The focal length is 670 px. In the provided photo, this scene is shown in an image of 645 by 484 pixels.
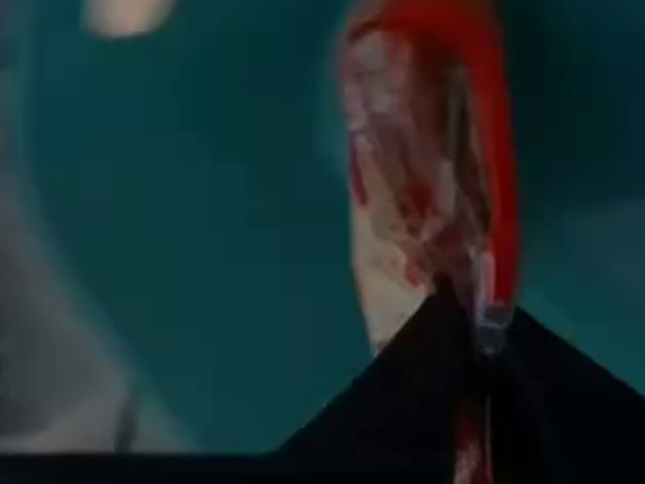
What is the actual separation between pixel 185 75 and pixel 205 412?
0.356 ft

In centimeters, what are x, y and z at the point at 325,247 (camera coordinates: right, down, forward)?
(0.2, 0.2, 25.5)

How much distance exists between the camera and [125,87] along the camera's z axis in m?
0.219

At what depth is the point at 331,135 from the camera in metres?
0.269

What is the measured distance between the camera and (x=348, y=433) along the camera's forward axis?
0.063 m

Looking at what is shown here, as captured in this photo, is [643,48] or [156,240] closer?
[643,48]

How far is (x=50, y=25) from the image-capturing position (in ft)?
0.625

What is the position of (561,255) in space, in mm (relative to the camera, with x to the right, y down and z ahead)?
(81, 5, 220)

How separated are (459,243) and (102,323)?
0.147 m

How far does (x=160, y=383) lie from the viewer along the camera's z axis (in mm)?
211

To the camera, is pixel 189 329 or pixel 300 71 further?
pixel 300 71

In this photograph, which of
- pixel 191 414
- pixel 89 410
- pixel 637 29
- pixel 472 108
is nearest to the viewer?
pixel 472 108

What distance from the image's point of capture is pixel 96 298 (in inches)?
8.66

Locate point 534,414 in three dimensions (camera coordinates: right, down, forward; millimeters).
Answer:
(23, 19, 70)

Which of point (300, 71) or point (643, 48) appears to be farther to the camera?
point (300, 71)

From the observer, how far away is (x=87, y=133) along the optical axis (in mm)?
221

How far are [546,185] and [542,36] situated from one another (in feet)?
0.159

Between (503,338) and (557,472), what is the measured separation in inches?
0.97

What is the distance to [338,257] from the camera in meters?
0.255

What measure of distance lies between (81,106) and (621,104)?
164 mm

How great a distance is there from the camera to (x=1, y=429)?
3602 mm

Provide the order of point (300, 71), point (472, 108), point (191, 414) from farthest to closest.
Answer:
point (300, 71) → point (191, 414) → point (472, 108)
